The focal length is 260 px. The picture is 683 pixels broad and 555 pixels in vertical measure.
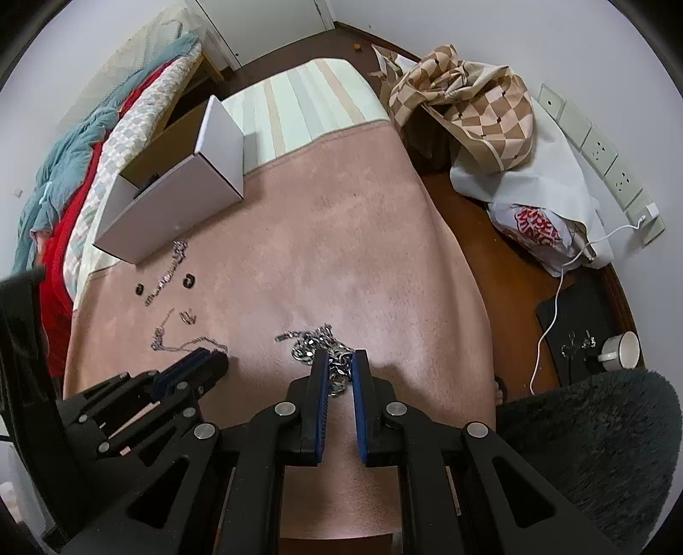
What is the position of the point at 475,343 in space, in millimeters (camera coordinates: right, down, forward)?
(89, 35, 153)

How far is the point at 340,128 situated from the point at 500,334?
1.763 ft

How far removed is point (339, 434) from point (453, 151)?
0.670 meters

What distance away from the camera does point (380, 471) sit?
12.8cm

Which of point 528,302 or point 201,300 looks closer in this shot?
point 201,300

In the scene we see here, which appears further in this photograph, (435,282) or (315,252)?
(315,252)

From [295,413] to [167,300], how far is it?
0.211 metres

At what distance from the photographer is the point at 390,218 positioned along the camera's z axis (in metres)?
0.179

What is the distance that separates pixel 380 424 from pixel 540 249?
568 mm

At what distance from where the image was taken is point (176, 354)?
0.639 feet

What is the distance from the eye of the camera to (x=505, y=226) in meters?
0.491

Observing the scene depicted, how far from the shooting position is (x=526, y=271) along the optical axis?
533 millimetres

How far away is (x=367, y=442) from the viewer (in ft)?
0.225

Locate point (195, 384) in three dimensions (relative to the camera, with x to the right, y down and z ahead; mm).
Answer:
(-87, 57, 134)

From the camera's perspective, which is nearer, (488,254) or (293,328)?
(293,328)

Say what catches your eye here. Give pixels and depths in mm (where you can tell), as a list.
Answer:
- mug (621, 349)
- checked bag (469, 106): 482 mm
- white bag (538, 230): 394 mm
- thick silver chain (311, 343)

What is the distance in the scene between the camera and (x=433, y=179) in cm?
67.7

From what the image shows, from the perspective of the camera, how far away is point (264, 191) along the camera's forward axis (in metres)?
0.221
